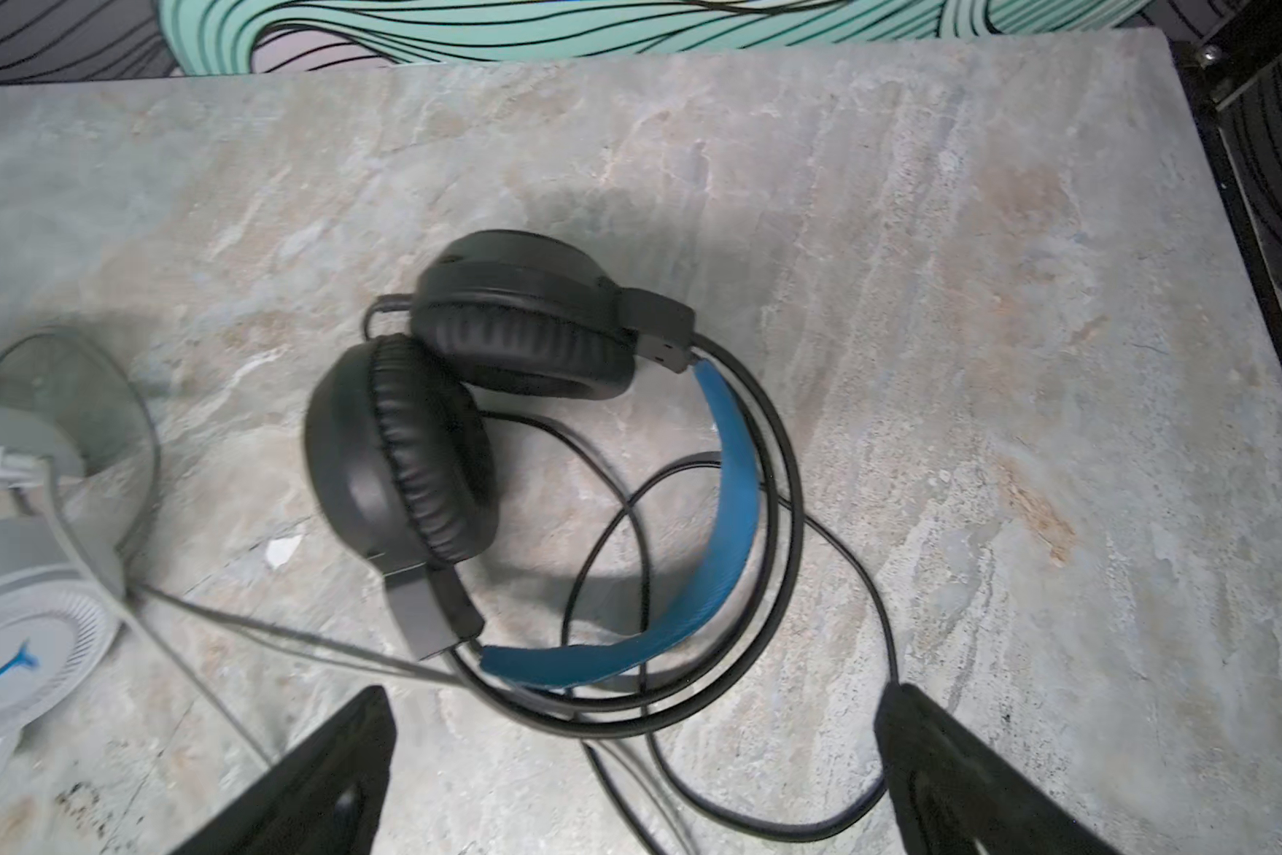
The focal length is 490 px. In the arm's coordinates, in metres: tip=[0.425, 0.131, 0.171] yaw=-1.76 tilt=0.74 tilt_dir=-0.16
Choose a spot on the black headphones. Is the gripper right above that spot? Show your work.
Black headphones: at (524, 323)
Going straight down, the gripper lands at: (638, 637)
Offset right in the image ≈ -0.043 m
Offset up in the image ≈ 0.114 m
Image right, in the arm's axes = (cos(yaw), sin(yaw)) = (cos(-1.76), sin(-1.76)) = (-0.188, -0.982)
Image up, in the arm's axes = (-sin(yaw), cos(yaw)) = (0.982, -0.188)
Move = offset right × image right + offset up × image up = -0.043 × (-0.188, -0.982) + 0.114 × (0.982, -0.188) = (0.120, 0.021) m
Goal = tip + move = (0.425, 0.131) + (0.120, 0.021) = (0.545, 0.152) m
Distance to move = √(0.120² + 0.021²) = 0.122 m
Lined up (within 0.02 m)? 0.122 ≥ 0.02, so no
